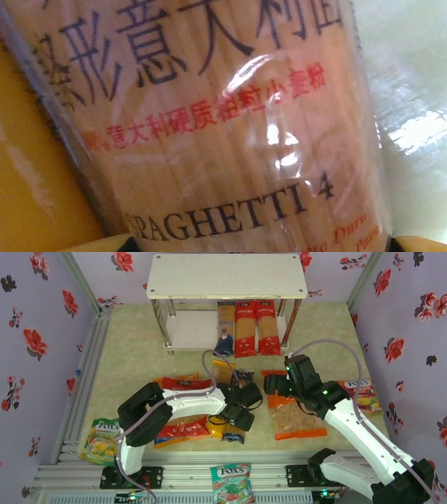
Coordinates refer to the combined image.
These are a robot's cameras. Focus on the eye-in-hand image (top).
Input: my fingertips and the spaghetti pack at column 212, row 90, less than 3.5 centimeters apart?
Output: no
